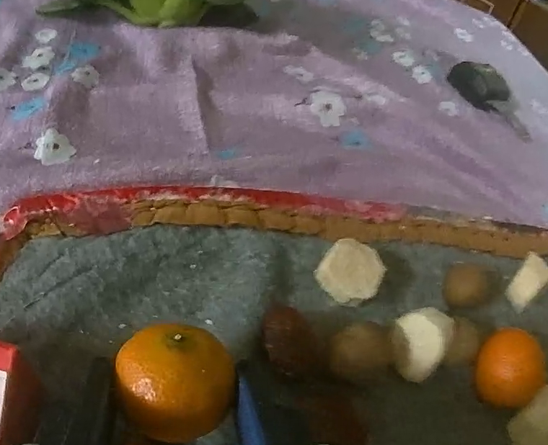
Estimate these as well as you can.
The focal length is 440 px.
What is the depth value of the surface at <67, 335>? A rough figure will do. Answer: Approx. 6 inches
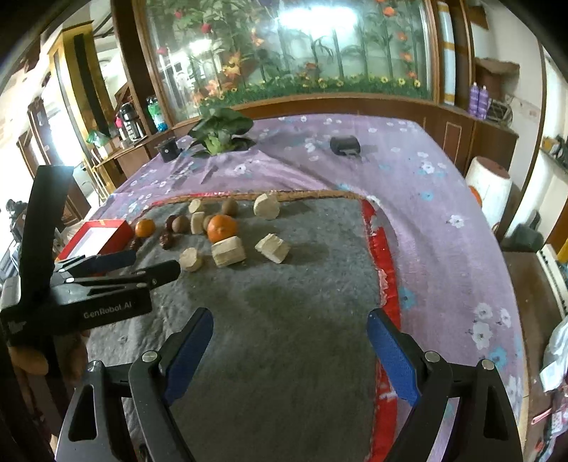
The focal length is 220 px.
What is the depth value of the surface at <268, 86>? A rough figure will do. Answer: Approx. 42 inches
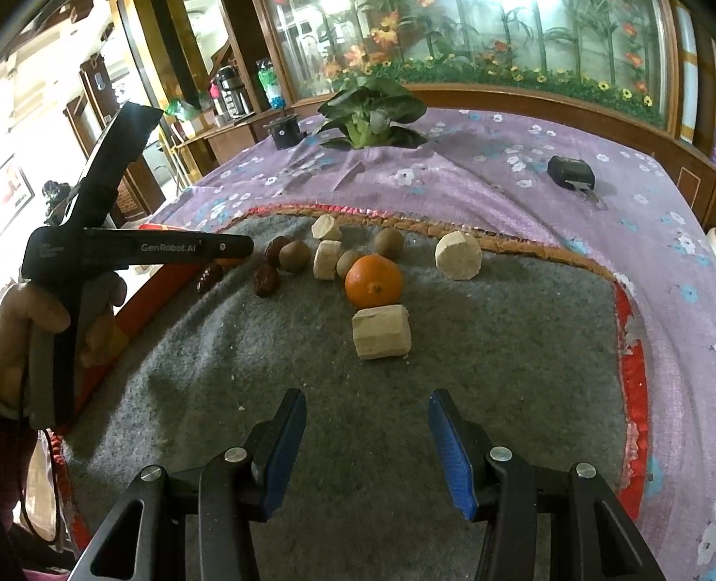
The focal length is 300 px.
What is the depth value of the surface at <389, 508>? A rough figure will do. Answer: Approx. 4 inches
